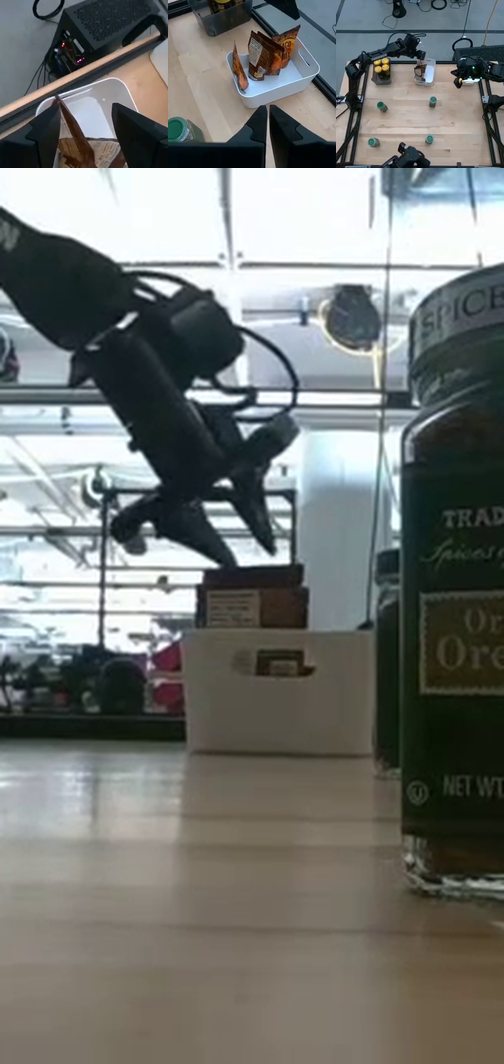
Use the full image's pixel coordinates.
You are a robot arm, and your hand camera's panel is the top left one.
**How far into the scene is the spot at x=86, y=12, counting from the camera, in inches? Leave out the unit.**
28.6

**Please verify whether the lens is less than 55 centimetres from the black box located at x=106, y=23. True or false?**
false

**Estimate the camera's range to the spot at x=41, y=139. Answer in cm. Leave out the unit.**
6.3

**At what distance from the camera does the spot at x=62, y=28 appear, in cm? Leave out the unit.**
77.9

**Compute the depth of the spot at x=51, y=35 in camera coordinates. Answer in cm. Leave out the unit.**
127.1

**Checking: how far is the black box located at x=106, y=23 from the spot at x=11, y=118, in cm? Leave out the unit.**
68.3

